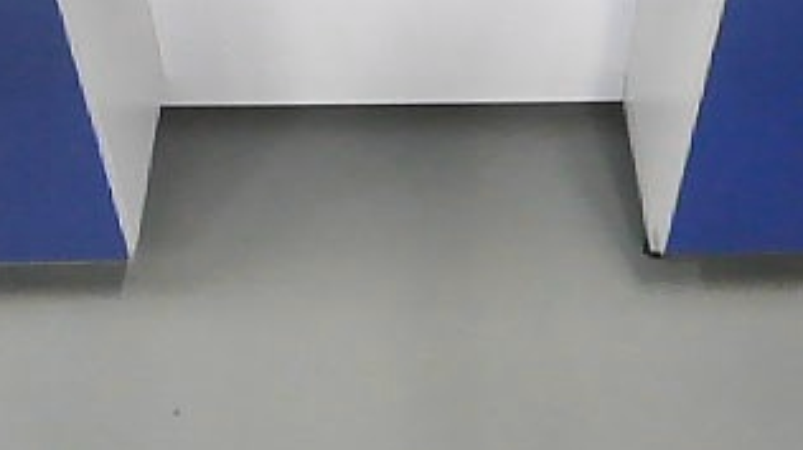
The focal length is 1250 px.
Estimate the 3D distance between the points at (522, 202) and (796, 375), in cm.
44.6
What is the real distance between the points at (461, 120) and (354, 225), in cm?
24.0
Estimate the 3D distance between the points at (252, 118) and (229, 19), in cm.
18.8
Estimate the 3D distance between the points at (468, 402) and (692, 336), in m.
0.302
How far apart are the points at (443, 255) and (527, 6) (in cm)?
35.4
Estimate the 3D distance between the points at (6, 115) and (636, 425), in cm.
80.7
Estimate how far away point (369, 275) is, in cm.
166.1
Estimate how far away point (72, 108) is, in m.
1.361
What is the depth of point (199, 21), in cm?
169.0
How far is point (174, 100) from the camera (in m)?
1.787
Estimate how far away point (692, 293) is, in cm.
163.2
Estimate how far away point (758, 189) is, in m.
1.454
